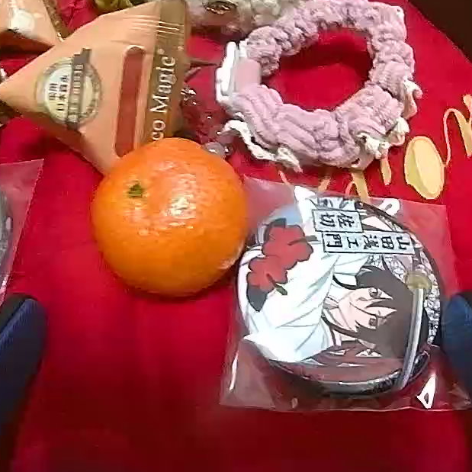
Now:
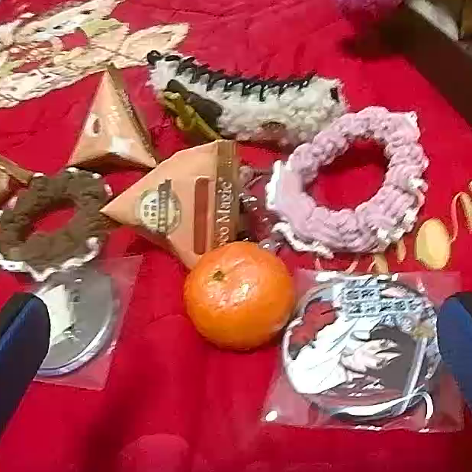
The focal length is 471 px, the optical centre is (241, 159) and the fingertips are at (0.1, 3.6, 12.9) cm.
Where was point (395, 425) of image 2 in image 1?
[401, 404]
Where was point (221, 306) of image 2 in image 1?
[143, 233]
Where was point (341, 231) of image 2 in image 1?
[318, 136]
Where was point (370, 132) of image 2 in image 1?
[350, 20]
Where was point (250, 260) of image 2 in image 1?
[184, 168]
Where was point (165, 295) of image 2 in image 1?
[73, 214]
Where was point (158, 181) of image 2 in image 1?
[72, 52]
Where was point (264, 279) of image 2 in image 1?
[205, 195]
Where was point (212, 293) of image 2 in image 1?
[130, 215]
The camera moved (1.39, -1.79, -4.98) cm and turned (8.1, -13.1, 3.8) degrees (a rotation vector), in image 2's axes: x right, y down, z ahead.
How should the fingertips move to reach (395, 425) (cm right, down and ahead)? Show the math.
In image 1: (401, 404)
Lens distortion: noticeable, but triangulation still works here
With the camera's turn undone = (401, 404) rotated by (-8.1, 13.1, -3.8) degrees = (581, 517)
Parallax in x = 581 - 395 = 186 px
Pixels from centre = 581 - 241 = 340 px
Depth = (focal length · move right - pixels from centre · move ahead) / parallax = (471 · 1.39 - 340 · (-4.98)) / 186 = (654.69 - (-1693.2)) / 186 = 2347.89 / 186 = 12.6 cm
Right of the camera ≈ 4.9 cm
Down from the camera ≈ 8.4 cm
From the fingertips = (right, down, depth) - fingertips = (4.9, 8.4, 12.6) - (0.1, 3.6, 12.9) = (4.8, 4.8, -0.3) cm
Would closing now pinch that exact spot? no
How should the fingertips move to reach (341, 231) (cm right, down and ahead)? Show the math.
In image 1: (318, 136)
Lens distortion: small
With the camera's turn undone = (318, 136) rotated by (-8.1, 13.1, -3.8) degrees = (436, 194)
Parallax in x = 436 - 341 = 95 px
Pixels from centre = 436 - 241 = 195 px
Depth = (focal length · move right - pixels from centre · move ahead) / parallax = (471 · 1.39 - 195 · (-4.98)) / 95 = (654.69 - (-971.1)) / 95 = 1625.79 / 95 = 17.1 cm
Right of the camera = (x - centre x) · depth / focal length = (341 - 241) · 17.1 / 471 = 3.6 cm
Down from the camera = (y - centre y) · depth / focal length = (231 - 159) · 17.1 / 471 = 2.6 cm
From the fingertips = (right, down, depth) - fingertips = (3.6, 2.6, 17.1) - (0.1, 3.6, 12.9) = (3.5, -1.0, 4.2) cm
Would closing now pinch that exact spot? no
